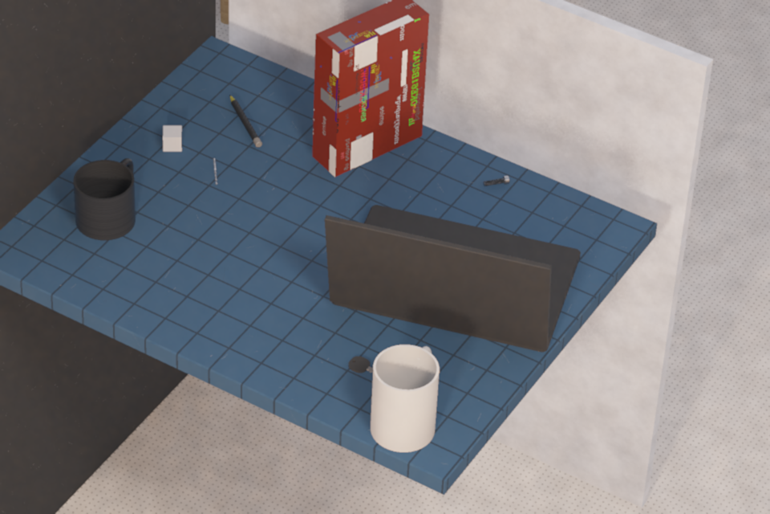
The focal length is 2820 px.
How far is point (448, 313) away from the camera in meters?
3.862

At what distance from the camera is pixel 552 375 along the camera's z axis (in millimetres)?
4516

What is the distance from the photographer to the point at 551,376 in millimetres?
4518

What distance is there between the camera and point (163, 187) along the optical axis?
13.438ft

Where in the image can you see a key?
[359, 365]

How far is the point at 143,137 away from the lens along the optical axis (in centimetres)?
417.6

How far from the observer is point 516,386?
382.4 centimetres

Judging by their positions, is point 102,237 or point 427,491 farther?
point 427,491

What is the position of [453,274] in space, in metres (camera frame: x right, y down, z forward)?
(0.092, 0.023, 3.783)

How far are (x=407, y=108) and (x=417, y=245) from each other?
1.433ft

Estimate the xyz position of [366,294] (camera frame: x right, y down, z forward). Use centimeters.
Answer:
(-2.6, 5.1, 388.2)

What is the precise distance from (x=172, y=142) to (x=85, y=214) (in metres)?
0.222

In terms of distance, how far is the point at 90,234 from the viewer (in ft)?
13.139

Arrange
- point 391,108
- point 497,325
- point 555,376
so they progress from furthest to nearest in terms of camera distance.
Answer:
point 555,376
point 391,108
point 497,325

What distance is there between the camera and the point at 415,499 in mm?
4581

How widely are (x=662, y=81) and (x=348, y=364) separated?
2.050 ft

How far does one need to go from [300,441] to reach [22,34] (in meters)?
1.072

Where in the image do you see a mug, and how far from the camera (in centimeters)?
(404,397), 365.7 centimeters

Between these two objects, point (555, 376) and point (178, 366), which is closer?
point (178, 366)
